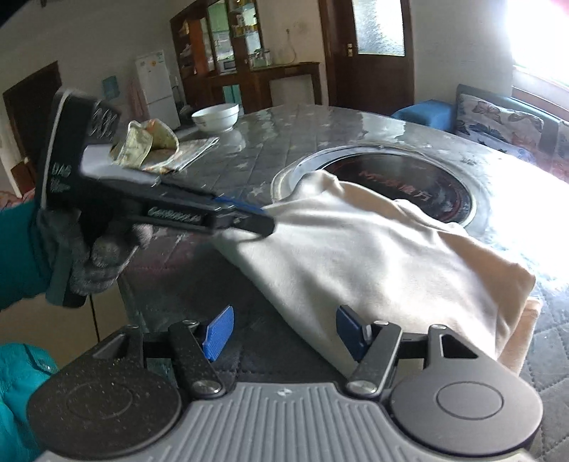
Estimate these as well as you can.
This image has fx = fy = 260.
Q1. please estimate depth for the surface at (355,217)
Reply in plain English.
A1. Depth: 0.238 meters.

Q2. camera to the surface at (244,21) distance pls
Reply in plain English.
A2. Roughly 2.383 meters.

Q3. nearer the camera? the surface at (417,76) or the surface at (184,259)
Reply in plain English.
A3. Closer: the surface at (184,259)

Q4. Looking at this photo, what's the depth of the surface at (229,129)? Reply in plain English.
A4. Depth: 0.651 meters.

